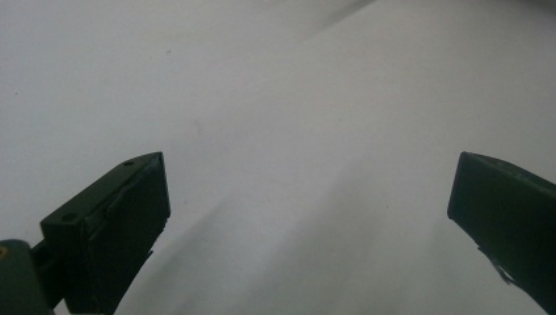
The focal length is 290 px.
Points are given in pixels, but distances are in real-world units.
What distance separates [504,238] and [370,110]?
4.33 inches

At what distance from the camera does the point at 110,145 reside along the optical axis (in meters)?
0.134

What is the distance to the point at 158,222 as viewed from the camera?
0.081m

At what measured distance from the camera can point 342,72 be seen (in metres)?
0.189

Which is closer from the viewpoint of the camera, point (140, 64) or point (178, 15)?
point (140, 64)

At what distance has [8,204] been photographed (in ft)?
0.370

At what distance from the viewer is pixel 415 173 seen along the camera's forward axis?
0.483 feet

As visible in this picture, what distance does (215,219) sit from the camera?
0.393 feet

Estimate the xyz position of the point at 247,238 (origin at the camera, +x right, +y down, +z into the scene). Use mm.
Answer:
(-13, 33, 117)

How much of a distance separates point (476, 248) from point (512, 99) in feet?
0.427

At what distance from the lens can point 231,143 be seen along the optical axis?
144mm

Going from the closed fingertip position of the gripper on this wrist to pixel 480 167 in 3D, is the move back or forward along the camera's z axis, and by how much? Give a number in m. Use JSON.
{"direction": "back", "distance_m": 0.034}

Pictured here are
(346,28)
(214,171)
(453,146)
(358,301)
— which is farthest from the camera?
(346,28)

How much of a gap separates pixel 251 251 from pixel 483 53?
0.243m

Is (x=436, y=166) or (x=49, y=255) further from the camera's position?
(x=436, y=166)

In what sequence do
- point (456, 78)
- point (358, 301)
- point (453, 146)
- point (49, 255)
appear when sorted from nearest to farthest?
point (49, 255) → point (358, 301) → point (453, 146) → point (456, 78)

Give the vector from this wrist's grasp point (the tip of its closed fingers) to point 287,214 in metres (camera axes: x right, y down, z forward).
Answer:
(-0.006, 0.023, 0.014)

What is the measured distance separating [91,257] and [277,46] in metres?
0.175

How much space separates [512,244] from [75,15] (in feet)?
0.844

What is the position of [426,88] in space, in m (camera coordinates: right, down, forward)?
(0.100, -0.047, 0.191)

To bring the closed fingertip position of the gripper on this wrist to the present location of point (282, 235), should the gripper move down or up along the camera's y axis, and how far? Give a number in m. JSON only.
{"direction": "down", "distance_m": 0.031}

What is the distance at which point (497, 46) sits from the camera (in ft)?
0.781

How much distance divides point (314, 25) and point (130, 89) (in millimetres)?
142

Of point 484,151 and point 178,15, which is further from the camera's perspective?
point 178,15

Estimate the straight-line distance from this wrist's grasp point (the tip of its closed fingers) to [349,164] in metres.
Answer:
0.043

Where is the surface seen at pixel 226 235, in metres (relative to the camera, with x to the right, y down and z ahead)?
(-0.021, 0.032, 0.117)

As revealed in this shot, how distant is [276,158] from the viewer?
142 mm
